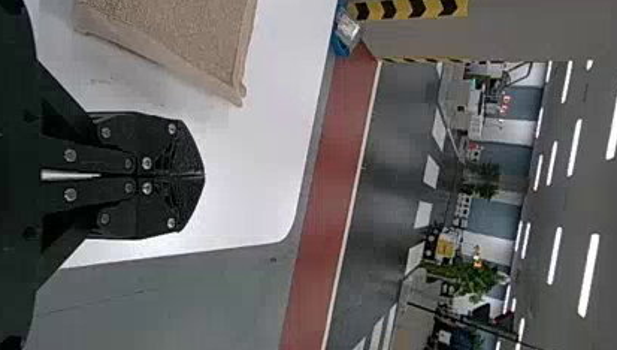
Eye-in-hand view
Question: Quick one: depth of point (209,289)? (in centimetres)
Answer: Roughly 156.6 centimetres.

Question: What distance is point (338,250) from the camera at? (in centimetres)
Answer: Roughly 301.6 centimetres.

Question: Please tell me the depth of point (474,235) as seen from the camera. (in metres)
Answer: Roughly 14.115 metres.

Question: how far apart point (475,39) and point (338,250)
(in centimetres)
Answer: Roughly 203.3 centimetres.

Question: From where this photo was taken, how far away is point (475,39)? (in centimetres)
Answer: Roughly 224.3 centimetres.

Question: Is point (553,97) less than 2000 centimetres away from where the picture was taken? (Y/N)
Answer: Y.

